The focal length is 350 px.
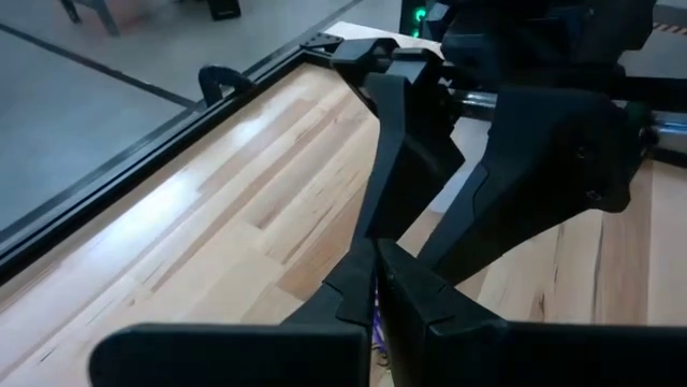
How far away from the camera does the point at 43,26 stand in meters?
3.127

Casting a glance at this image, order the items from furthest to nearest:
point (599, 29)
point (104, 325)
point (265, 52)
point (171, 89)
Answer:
point (265, 52), point (171, 89), point (104, 325), point (599, 29)

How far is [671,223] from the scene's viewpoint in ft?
1.214

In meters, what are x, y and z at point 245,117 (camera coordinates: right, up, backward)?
(-0.152, 0.119, -0.527)

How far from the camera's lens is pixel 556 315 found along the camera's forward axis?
307 mm

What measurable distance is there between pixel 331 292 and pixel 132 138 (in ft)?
7.539

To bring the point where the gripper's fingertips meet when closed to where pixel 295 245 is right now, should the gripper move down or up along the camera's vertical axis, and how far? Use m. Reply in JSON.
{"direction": "down", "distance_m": 0.033}

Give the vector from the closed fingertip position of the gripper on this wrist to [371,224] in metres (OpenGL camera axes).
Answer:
(0.000, 0.008, -0.029)

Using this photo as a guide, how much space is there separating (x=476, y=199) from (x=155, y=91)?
8.753 feet

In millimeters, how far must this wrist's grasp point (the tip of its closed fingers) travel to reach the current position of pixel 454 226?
27

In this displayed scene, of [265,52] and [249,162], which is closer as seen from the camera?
[249,162]

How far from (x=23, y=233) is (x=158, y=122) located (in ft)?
6.386

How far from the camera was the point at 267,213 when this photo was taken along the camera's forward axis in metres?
0.399

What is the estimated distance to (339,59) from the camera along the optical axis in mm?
176

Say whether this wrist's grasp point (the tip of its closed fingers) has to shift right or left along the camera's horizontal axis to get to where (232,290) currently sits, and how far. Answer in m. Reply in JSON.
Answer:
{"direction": "left", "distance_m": 0.119}

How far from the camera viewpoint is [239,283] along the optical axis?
1.115 ft

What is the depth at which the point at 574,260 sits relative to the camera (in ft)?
1.128

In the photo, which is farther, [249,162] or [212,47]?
[212,47]

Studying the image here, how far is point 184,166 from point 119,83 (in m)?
2.503

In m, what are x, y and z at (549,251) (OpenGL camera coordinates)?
(0.207, -0.056, -0.352)

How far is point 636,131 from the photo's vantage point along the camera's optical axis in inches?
3.89

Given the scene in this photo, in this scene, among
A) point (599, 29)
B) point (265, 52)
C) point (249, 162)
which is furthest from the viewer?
point (265, 52)

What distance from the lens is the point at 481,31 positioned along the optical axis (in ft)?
0.412

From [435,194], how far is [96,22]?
4.121 meters

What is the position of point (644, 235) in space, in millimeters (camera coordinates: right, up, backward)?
(313, -41, -360)

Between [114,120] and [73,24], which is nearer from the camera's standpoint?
[114,120]

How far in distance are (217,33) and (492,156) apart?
3.299 m
